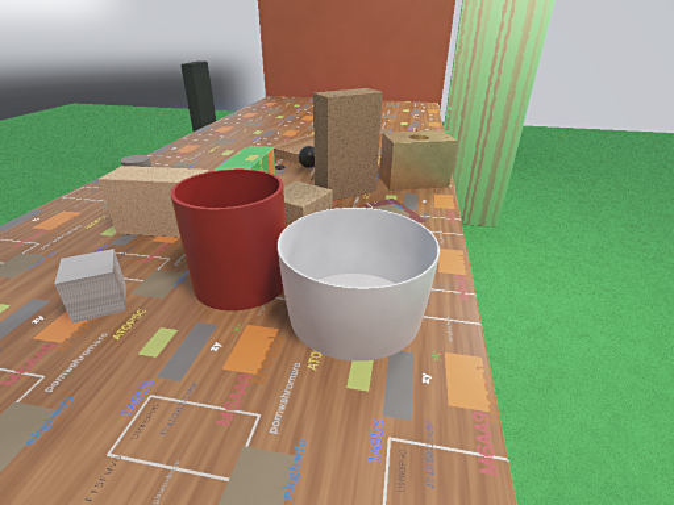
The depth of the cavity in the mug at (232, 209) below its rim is 10.2 cm.
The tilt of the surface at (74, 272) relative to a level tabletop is 1 degree.
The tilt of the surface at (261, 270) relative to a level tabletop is 89 degrees.
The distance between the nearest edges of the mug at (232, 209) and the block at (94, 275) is 6.1 cm.
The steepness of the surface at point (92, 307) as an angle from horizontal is 90 degrees.
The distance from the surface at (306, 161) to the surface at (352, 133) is 16.4 cm.
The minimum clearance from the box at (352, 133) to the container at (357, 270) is 19.0 cm.
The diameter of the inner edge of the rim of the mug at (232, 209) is 9.4 cm.
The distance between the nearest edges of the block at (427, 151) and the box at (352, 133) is 2.2 cm.
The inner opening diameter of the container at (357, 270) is 13.2 cm.
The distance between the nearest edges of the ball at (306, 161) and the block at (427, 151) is 11.7 cm.
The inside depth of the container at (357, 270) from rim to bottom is 7.5 cm.
